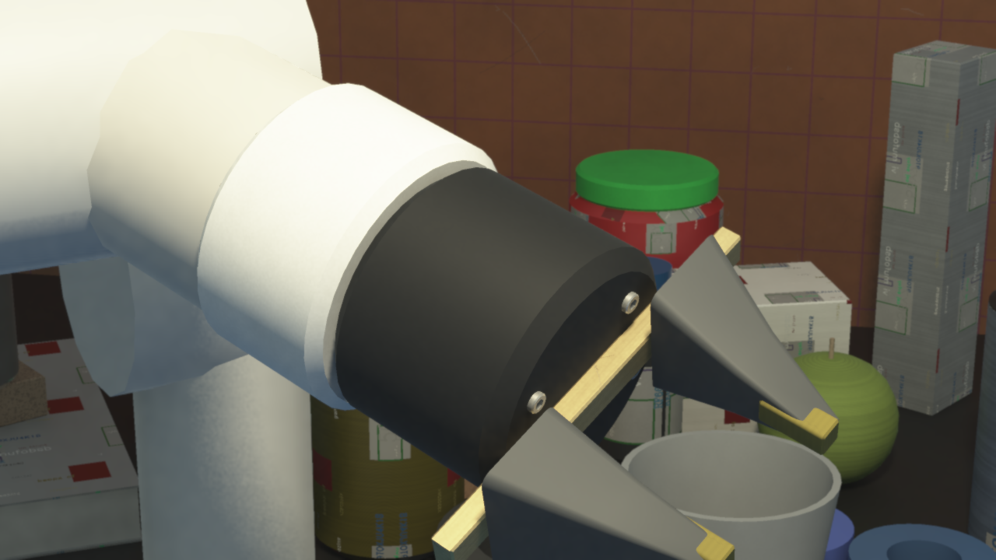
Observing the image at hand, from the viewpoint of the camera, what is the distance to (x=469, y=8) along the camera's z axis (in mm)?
1245

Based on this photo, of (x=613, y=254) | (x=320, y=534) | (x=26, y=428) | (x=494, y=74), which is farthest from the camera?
(x=494, y=74)

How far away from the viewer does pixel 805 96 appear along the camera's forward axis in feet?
4.014

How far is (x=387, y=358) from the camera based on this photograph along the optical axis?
0.422m

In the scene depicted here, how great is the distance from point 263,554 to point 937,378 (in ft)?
1.498

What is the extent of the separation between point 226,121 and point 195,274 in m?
0.037

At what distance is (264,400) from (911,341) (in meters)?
0.458

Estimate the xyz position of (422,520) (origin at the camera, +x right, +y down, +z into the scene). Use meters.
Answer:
(-0.034, 0.107, 0.852)

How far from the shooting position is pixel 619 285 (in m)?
0.423

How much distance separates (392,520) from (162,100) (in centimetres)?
41.9

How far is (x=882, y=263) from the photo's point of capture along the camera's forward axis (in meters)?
1.021

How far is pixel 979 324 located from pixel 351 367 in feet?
2.918

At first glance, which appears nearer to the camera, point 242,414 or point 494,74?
point 242,414

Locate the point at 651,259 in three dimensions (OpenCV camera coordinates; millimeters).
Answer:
(75, -10, 932)

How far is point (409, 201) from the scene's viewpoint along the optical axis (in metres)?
0.432

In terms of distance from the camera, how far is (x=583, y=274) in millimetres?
413

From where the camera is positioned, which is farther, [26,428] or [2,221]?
[26,428]

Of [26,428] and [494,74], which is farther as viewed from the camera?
[494,74]

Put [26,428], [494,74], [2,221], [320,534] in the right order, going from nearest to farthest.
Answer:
[2,221] < [320,534] < [26,428] < [494,74]

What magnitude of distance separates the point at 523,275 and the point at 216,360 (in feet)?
0.894

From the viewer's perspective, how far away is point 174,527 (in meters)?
0.691

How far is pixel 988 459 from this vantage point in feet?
2.792

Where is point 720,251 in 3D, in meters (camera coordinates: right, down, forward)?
(0.050, -0.006, 0.434)
